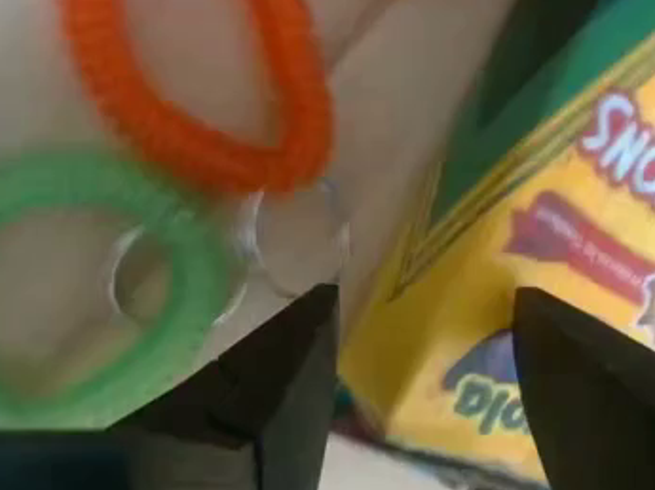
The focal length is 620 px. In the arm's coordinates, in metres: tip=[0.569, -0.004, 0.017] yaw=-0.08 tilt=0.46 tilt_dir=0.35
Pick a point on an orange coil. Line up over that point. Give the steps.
Orange coil: pixel (187, 31)
Where the gripper would land: (440, 308)
Gap right in the image ≈ -0.039 m
Gap up in the image ≈ 0.047 m
Image right, in the arm's axes = (cos(yaw), sin(yaw)) = (cos(-0.08), sin(-0.08)) = (0.997, -0.080)
Image up, in the arm's axes = (-sin(yaw), cos(yaw)) = (0.080, 0.997)
Move = gap right × image right + gap up × image up = -0.039 × (0.997, -0.080) + 0.047 × (0.080, 0.997) = (-0.035, 0.050) m
New position = tip + move = (0.569, -0.004) + (-0.035, 0.050) = (0.534, 0.046) m
Distance to move = √((-0.035)² + 0.050²) = 0.061 m
Lined up to begin with (within 0.02 m)? 0.061 ≥ 0.02, so no
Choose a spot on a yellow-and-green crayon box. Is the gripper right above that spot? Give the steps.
Yellow-and-green crayon box: pixel (614, 200)
Where the gripper would land: (440, 308)
Gap right in the image ≈ 0.032 m
Gap up in the image ≈ 0.019 m
Image right, in the arm's axes = (cos(yaw), sin(yaw)) = (cos(-0.08), sin(-0.08)) = (0.997, -0.080)
Image up, in the arm's axes = (-sin(yaw), cos(yaw)) = (0.080, 0.997)
Move = gap right × image right + gap up × image up = 0.032 × (0.997, -0.080) + 0.019 × (0.080, 0.997) = (0.033, 0.016) m
New position = tip + move = (0.569, -0.004) + (0.033, 0.016) = (0.602, 0.012) m
Distance to move = √(0.033² + 0.016²) = 0.037 m
Lined up (within 0.02 m)? 0.037 ≥ 0.02, so no
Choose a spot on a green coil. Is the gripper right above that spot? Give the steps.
Green coil: pixel (35, 285)
Where the gripper would land: (440, 308)
Gap right in the image ≈ -0.065 m
Gap up in the image ≈ 0.006 m
Image right, in the arm's axes = (cos(yaw), sin(yaw)) = (cos(-0.08), sin(-0.08)) = (0.997, -0.080)
Image up, in the arm's axes = (-sin(yaw), cos(yaw)) = (0.080, 0.997)
Move = gap right × image right + gap up × image up = -0.065 × (0.997, -0.080) + 0.006 × (0.080, 0.997) = (-0.064, 0.011) m
New position = tip + move = (0.569, -0.004) + (-0.064, 0.011) = (0.505, 0.007) m
Distance to move = √((-0.064)² + 0.011²) = 0.065 m
Lined up (within 0.02 m)? 0.065 ≥ 0.02, so no
